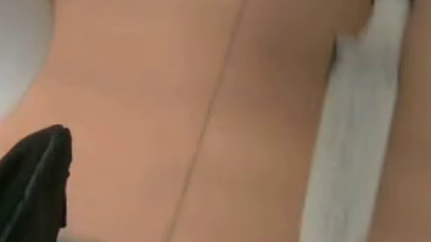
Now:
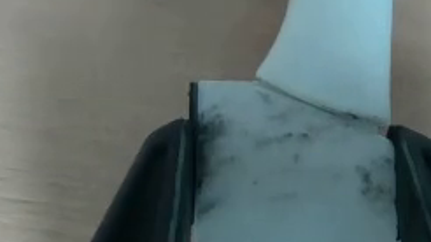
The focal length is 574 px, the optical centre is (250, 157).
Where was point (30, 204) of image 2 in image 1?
[260, 92]
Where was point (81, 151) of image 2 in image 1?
[284, 75]
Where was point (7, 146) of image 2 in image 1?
[255, 69]
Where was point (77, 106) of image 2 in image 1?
[285, 57]
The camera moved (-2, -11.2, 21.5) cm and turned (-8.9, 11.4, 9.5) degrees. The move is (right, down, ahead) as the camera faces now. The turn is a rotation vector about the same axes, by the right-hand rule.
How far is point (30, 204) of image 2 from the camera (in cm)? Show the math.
Match in image 1: (260, 92)
Lens distortion: small
Corrected for the turn = (260, 92) rotated by (8.9, -11.4, -9.5) degrees = (124, 6)
Shift in y = 6 - 204 = -198 px
Pixels from centre = 6 - 157 = -151 px
Depth = (focal length × move down - pixels from centre × move ahead) / shift = (574 × (-11.2) - (-151) × 21.5) / (-198) = (-6428.8 - (-3246.5)) / (-198) = -3182.3 / (-198) = 16.1 cm
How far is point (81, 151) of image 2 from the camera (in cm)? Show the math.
Match in image 1: (284, 75)
Lens distortion: small
Corrected for the turn = (284, 75) rotated by (8.9, -11.4, -9.5) degrees = (146, -15)
Shift in y = -15 - 151 = -166 px
Pixels from centre = -15 - 157 = -172 px
Depth = (focal length × move down - pixels from centre × move ahead) / shift = (574 × (-11.2) - (-172) × 21.5) / (-166) = (-6428.8 - (-3698)) / (-166) = -2730.8 / (-166) = 16.5 cm
